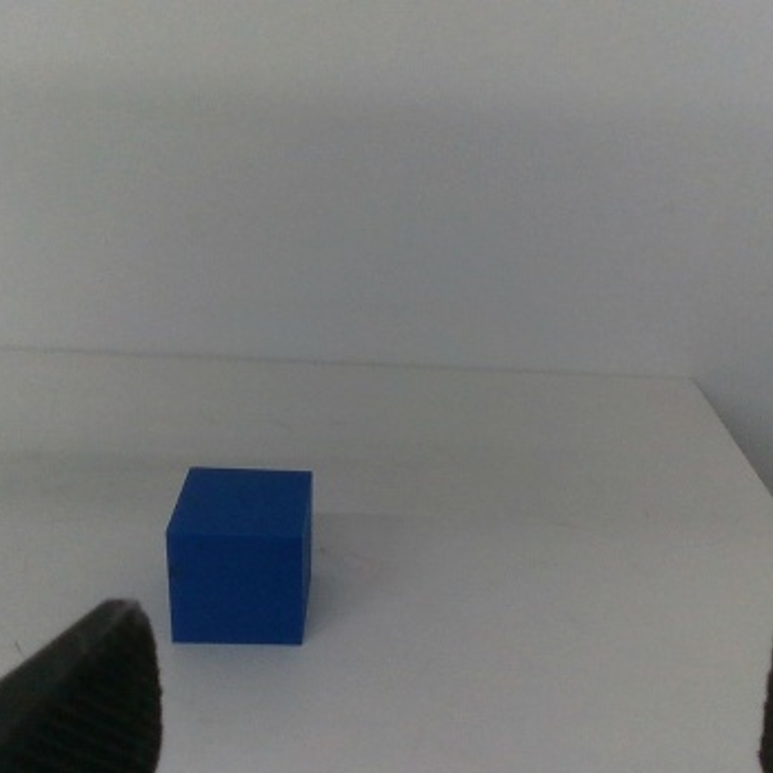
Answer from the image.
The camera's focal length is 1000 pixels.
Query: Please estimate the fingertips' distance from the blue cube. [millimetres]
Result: 267 mm
